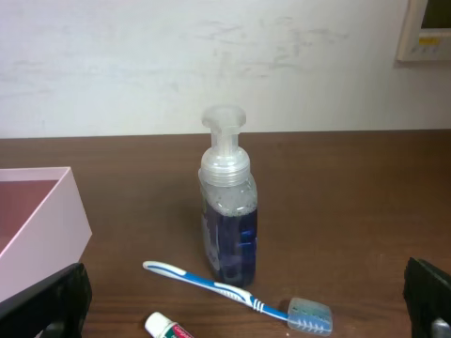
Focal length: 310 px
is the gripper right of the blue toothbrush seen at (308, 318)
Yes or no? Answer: No
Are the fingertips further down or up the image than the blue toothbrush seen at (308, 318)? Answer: Up
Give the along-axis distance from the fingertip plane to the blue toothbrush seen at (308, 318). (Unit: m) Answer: 0.104 meters
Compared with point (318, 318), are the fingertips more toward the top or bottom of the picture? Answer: Top
